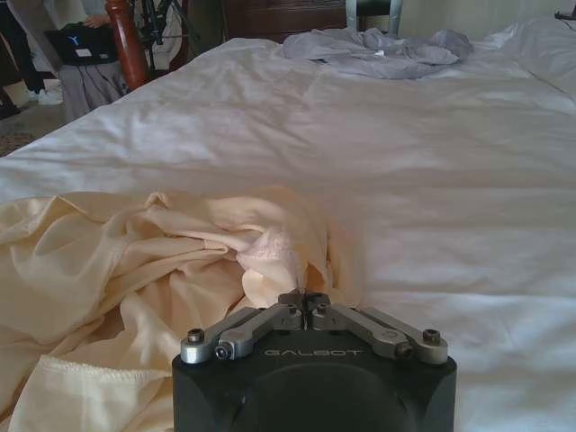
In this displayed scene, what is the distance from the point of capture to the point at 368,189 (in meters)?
0.472

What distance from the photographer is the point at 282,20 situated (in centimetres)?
279.0

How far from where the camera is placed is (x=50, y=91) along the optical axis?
132.07 inches

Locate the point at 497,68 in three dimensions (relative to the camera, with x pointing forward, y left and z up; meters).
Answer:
(0.925, -0.564, 0.396)

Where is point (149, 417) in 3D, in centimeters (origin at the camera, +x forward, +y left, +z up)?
(21.0, 8.1, -12.0)

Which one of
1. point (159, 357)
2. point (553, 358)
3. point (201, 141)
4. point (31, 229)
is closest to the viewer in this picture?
point (159, 357)

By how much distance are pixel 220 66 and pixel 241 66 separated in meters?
0.070

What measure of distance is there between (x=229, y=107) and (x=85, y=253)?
0.525m

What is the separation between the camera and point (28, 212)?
36.5 cm

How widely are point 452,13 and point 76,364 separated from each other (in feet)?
11.766

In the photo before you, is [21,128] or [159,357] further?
[21,128]

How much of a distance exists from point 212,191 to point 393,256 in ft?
0.844

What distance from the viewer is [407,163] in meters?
0.525

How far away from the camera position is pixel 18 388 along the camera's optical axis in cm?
23.5

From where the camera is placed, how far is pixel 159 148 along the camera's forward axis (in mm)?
626

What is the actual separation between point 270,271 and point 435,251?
0.196 m

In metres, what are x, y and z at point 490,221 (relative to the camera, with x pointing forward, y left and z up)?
(0.383, -0.226, -0.004)

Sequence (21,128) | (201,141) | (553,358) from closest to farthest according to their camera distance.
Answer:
(553,358)
(201,141)
(21,128)

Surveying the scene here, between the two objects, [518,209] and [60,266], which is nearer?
[60,266]

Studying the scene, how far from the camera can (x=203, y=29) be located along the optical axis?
9.294ft

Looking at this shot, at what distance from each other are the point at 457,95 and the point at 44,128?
3022 millimetres

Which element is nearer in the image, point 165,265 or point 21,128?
point 165,265

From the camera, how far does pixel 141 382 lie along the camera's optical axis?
0.195 m
